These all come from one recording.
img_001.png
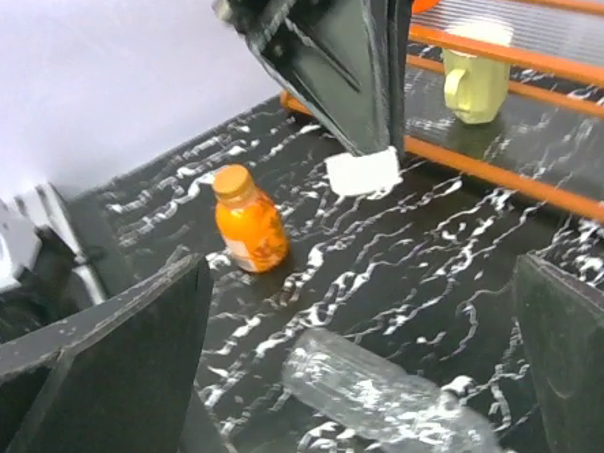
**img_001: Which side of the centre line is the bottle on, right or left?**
right

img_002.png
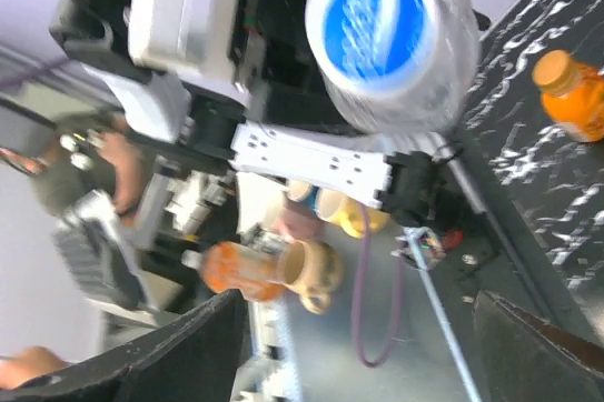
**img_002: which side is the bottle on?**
right

